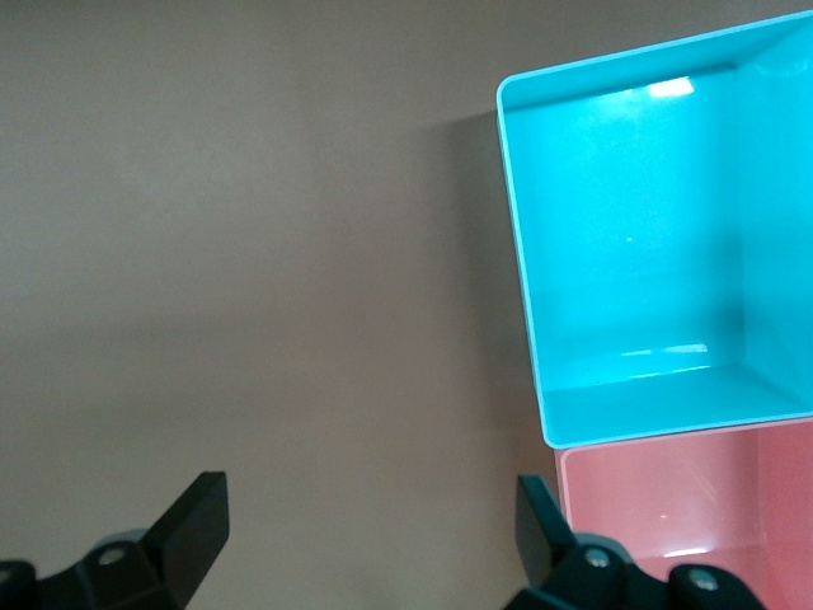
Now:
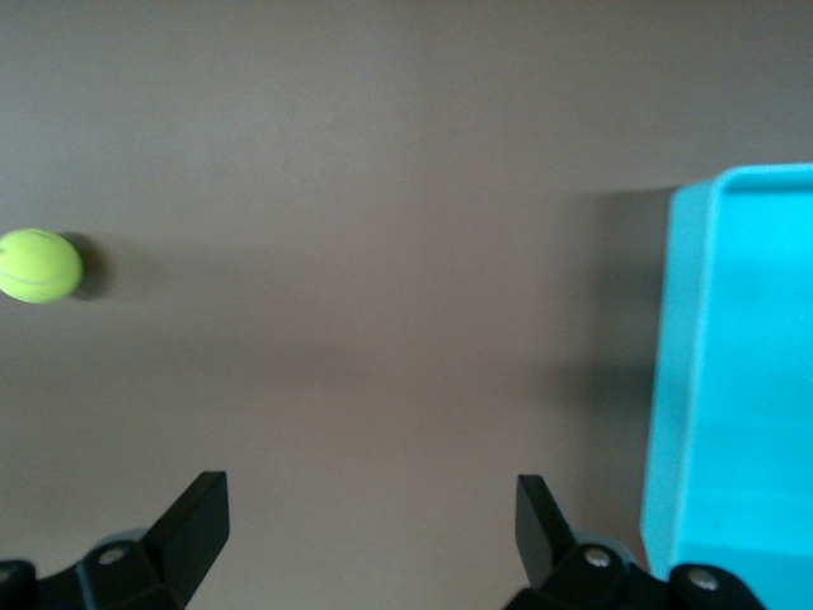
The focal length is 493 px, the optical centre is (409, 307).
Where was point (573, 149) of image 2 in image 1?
[415, 97]
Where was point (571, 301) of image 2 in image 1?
[441, 221]
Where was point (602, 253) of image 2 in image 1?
[457, 177]
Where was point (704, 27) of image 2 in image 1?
out of view
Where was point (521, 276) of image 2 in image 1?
[398, 208]
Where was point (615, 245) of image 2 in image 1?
[465, 169]
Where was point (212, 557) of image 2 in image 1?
on the gripper
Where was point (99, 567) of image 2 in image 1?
on the gripper
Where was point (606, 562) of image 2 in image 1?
on the gripper
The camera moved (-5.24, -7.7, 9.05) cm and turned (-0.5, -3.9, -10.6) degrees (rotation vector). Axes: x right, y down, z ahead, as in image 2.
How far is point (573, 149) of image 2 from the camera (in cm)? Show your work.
Same point in image 1: (415, 97)
Lens distortion: small
Without the rotation = (415, 97) rotated by (0.5, 3.9, 10.6) degrees = (488, 99)
Disparity in x = 488 - 573 = -85 px
Pixels from centre = 488 - 409 = 79 px
Depth = (focal length * move right - pixels from centre * move ahead) / disparity = (493 * (-5.24) - 79 * 9.05) / (-85) = (-2583.32 - 714.95) / (-85) = -3298.27 / (-85) = 38.8 cm
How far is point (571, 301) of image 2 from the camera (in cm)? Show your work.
Same point in image 1: (441, 221)
Lens distortion: small
Without the rotation = (441, 221) rotated by (0.5, 3.9, 10.6) degrees = (491, 226)
Disparity in x = 491 - 571 = -80 px
Pixels from centre = 491 - 409 = 82 px
Depth = (focal length * move right - pixels from centre * move ahead) / disparity = (493 * (-5.24) - 82 * 9.05) / (-80) = (-2583.32 - 742.1) / (-80) = -3325.42 / (-80) = 41.6 cm
